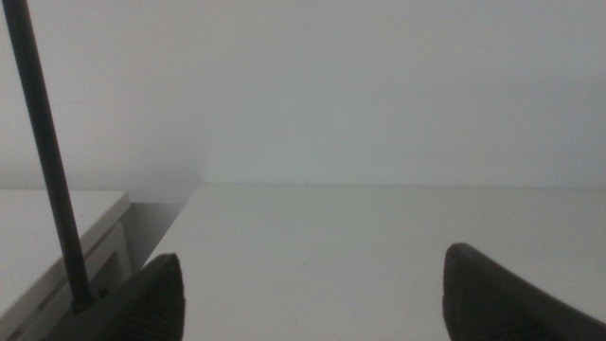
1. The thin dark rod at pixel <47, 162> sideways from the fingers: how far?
Left by 24.5 centimeters.
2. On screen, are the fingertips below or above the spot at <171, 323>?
Above.
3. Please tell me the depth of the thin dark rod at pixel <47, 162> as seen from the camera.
40.9 centimeters.
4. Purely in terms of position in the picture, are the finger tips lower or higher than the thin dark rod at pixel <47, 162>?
Lower.
